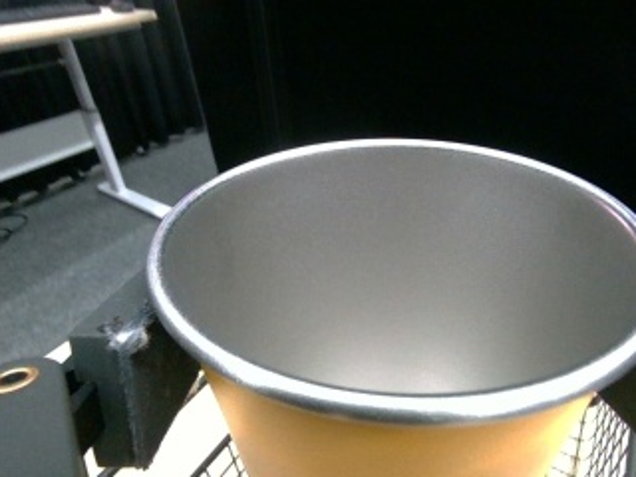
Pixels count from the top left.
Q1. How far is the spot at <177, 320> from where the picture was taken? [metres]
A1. 0.056

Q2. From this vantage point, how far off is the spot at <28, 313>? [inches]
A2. 55.6

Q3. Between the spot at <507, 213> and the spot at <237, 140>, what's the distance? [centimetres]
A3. 150.6

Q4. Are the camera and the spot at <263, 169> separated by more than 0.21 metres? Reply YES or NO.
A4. NO

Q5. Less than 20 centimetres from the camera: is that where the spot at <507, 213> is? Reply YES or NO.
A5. YES

